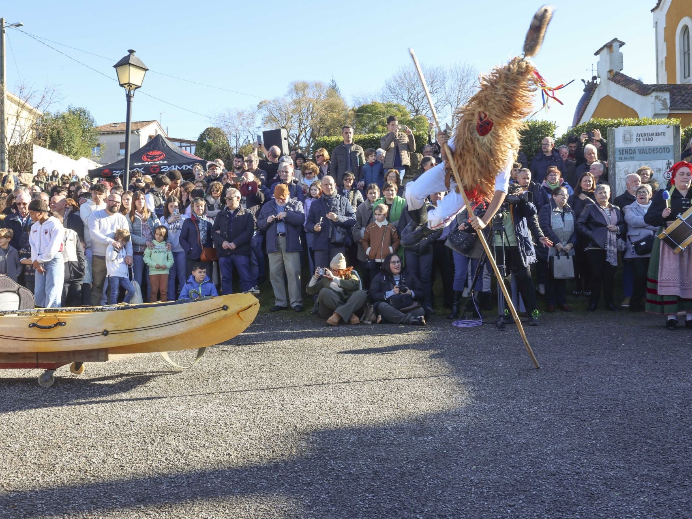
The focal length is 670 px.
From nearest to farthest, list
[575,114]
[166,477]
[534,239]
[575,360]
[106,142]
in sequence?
[166,477] < [575,360] < [534,239] < [575,114] < [106,142]

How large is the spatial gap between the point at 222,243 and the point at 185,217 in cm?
109

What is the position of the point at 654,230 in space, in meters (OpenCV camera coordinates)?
(4.78, -0.44, 10.48)

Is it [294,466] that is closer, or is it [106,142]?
[294,466]

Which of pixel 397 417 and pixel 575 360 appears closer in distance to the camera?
pixel 397 417

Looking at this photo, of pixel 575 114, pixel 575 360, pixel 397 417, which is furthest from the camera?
pixel 575 114

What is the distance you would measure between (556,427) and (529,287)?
4.76 metres

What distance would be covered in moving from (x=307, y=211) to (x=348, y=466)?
308 inches

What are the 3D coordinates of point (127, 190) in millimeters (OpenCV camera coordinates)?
(-3983, -1260, 12215)

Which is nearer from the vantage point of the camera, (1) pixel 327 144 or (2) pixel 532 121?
(2) pixel 532 121

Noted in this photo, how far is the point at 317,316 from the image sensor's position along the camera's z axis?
10.9 metres

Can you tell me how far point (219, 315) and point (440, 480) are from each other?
3.47m

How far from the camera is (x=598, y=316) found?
33.3 ft

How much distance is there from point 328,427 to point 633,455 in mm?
2130

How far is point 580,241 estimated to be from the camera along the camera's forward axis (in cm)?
1084

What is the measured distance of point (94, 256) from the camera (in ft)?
35.5

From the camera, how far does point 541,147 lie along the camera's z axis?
45.6 ft

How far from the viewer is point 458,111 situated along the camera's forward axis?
21.1 feet

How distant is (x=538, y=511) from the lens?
3602 millimetres

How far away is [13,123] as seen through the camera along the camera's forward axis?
111ft

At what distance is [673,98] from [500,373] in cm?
2443

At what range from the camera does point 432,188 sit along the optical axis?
6574 mm

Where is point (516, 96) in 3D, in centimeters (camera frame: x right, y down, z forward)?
(152, -146, 604)
